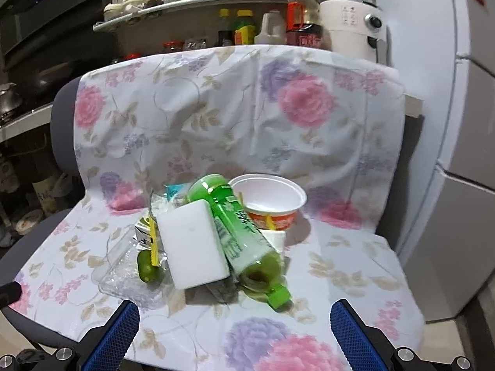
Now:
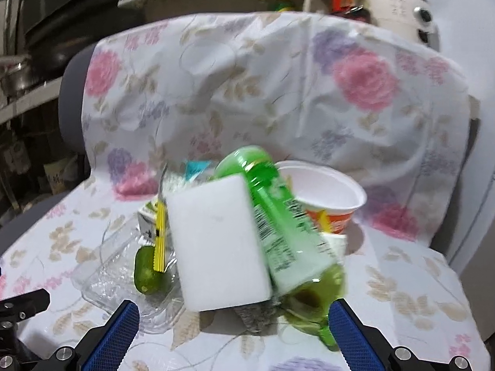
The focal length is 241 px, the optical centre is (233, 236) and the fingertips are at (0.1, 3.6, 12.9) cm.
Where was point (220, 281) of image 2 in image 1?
[195, 268]
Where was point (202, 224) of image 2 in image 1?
[181, 234]
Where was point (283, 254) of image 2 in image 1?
[235, 248]
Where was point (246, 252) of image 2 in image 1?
[210, 249]
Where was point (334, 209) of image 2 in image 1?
[277, 212]
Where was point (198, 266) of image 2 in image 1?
[181, 261]
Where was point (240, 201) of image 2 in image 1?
[205, 217]
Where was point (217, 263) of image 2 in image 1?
[193, 257]
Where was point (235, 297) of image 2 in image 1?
[205, 278]
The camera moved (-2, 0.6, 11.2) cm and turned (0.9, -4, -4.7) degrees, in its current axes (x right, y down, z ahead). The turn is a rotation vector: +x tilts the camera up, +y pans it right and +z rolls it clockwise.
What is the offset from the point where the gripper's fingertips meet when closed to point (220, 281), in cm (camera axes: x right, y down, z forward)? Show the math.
Match in image 1: (195, 268)
Lens distortion: too large to triangulate
Depth ~ 18.4 cm
Right of the camera = (x - centre x) * depth / focal length = (220 - 233) * 18.4 / 241 = -1.0 cm
Down from the camera = (y - centre y) * depth / focal length = (281 - 236) * 18.4 / 241 = 3.4 cm
Offset = (right, down, depth) - fingertips = (-1.0, 3.4, 18.4) - (0.1, 3.6, 12.9) = (-1.1, -0.2, 5.5) cm
If I closed now, would that point be between the fingertips? no
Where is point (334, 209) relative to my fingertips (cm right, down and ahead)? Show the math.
Match in image 1: (277, 212)
Lens distortion: too large to triangulate
Depth ~ 26.2 cm
Right of the camera ~ 11.8 cm
Down from the camera ~ -3.2 cm
Offset = (right, down, depth) - fingertips = (11.8, -3.2, 26.2) - (0.1, 3.6, 12.9) = (11.7, -6.8, 13.3) cm
If I closed now, would that point be between the fingertips? no
